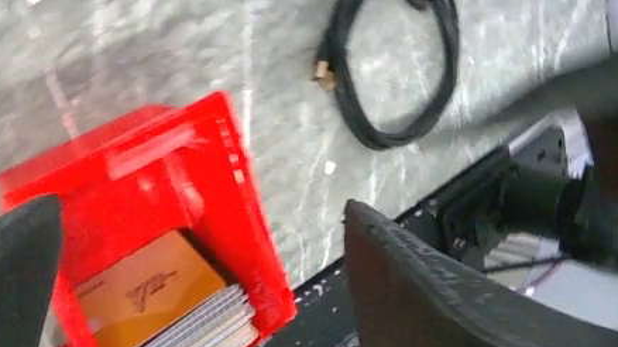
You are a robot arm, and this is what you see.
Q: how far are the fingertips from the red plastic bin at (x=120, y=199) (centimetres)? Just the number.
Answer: 22.6
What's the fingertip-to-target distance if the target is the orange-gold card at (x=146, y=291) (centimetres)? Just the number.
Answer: 22.0
